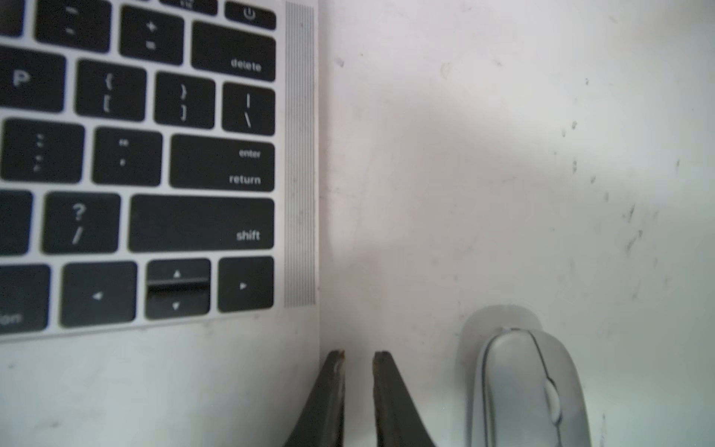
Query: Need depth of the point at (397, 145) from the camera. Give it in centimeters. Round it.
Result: 11 cm
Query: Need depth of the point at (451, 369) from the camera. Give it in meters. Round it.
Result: 0.11 m
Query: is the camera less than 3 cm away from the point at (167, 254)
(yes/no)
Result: no
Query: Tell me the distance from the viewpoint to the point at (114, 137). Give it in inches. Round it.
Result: 3 in
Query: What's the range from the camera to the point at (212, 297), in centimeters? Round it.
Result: 8 cm
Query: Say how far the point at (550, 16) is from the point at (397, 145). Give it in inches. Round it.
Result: 5 in
